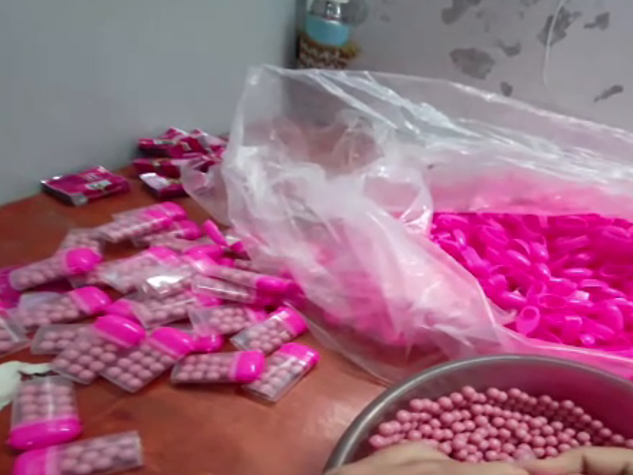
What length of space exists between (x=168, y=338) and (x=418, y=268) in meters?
0.229

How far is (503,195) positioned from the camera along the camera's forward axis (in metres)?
0.532

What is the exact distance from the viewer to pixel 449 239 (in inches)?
18.53

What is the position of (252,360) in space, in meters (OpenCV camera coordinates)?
(-0.053, 0.138, 0.382)

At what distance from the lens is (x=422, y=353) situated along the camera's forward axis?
0.383 meters

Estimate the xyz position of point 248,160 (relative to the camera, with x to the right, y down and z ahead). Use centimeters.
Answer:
(-6.0, -9.6, 51.5)

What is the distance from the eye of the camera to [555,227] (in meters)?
0.483

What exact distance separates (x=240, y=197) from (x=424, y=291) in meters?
0.205

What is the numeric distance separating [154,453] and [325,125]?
0.476 meters

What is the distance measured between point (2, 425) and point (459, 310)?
1.196 feet

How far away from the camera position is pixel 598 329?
360 mm

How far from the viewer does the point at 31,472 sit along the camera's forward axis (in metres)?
0.301

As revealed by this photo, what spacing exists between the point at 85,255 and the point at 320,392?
0.279 meters

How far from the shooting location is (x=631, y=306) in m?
0.381

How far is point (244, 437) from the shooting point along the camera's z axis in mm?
338

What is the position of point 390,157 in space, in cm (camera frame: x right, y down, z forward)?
(8.7, -11.5, 52.8)

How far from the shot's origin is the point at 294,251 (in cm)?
46.6
